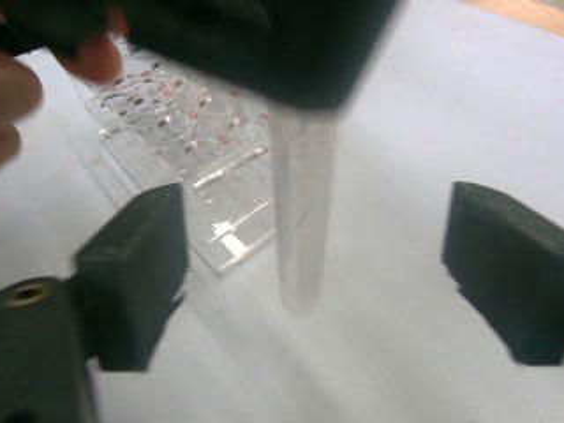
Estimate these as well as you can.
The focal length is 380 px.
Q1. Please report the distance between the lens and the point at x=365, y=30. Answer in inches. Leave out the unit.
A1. 2.1

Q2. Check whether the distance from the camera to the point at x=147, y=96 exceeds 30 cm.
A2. no

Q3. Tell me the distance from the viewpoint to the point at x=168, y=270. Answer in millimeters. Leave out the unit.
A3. 89

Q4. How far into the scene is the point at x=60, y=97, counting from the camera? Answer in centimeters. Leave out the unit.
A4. 31.5

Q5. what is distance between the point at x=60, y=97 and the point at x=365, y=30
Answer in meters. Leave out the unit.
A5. 0.331

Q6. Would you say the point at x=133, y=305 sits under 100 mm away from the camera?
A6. yes

